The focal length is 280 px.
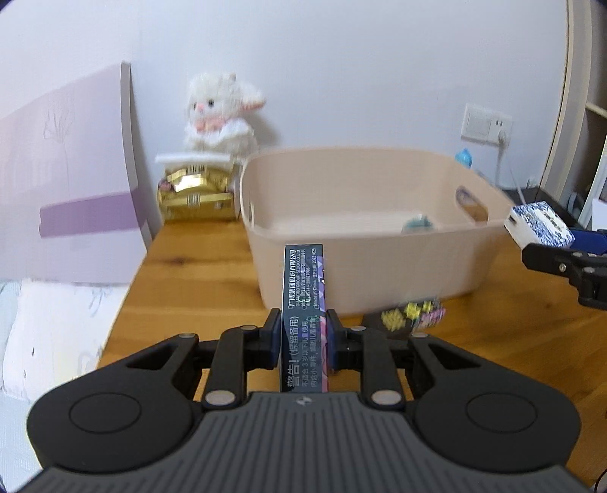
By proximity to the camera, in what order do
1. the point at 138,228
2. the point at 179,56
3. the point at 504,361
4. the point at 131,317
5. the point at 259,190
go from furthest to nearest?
the point at 138,228 > the point at 179,56 > the point at 259,190 > the point at 131,317 > the point at 504,361

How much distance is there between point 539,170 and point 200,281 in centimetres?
100.6

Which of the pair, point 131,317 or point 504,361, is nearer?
point 504,361

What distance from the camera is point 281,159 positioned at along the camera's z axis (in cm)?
36.5

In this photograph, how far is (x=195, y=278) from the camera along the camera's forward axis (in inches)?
13.42

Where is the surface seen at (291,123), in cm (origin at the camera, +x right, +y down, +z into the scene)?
(-3.1, -27.5, 58.1)

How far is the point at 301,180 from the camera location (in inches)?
15.32

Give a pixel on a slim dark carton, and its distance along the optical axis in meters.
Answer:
[302,288], 0.151 meters

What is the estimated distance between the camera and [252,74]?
505 mm

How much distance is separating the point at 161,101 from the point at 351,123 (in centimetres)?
43.6

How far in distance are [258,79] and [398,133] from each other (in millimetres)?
342

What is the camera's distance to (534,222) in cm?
15.7

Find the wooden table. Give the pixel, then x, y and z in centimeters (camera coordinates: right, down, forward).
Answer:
(197, 266), at (-14.4, 2.4, 35.9)

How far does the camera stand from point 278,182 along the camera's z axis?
0.384m

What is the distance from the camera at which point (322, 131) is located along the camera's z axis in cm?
59.9

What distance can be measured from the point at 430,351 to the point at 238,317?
244mm

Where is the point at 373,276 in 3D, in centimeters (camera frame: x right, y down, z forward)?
(6.0, 2.5, 24.4)

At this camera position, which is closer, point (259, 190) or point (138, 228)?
point (259, 190)

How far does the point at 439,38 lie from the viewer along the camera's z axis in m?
0.456

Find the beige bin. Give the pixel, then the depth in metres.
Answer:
(379, 262), 0.232 metres
